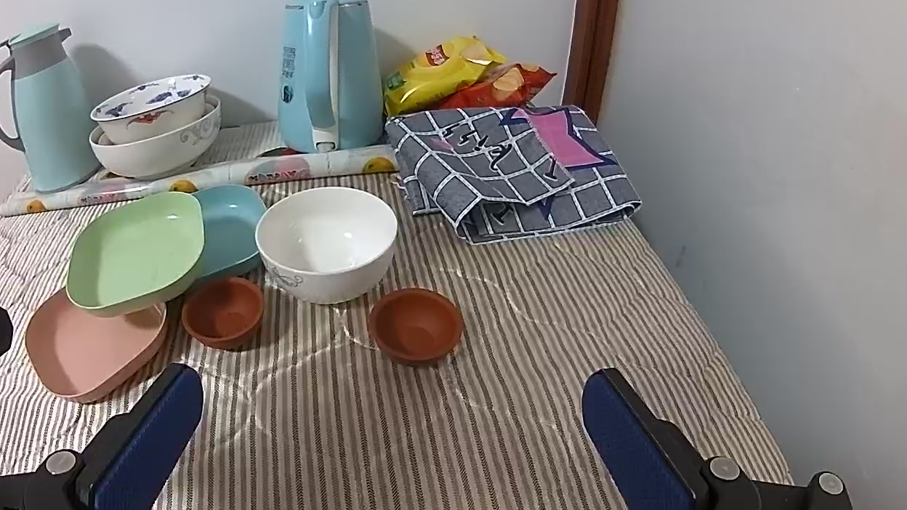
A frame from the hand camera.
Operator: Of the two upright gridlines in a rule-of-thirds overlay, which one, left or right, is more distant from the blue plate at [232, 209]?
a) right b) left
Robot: a
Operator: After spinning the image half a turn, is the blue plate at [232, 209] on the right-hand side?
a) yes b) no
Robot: a
